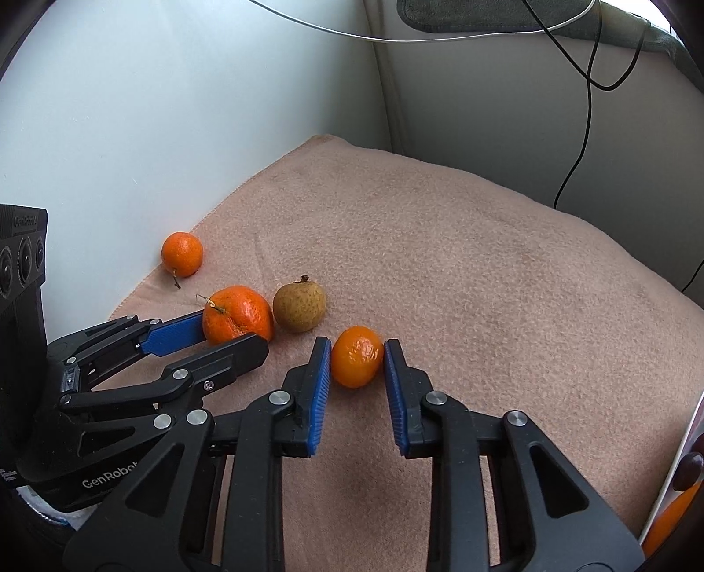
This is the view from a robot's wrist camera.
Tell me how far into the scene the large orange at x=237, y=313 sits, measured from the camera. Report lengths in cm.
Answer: Roughly 13 centimetres from the viewpoint.
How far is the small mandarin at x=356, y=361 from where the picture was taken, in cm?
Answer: 11 centimetres, roughly.
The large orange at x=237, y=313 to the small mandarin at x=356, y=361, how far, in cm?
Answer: That's roughly 6 centimetres.
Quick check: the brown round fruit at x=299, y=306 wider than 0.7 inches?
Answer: Yep
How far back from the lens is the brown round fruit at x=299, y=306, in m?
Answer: Roughly 0.13 metres.
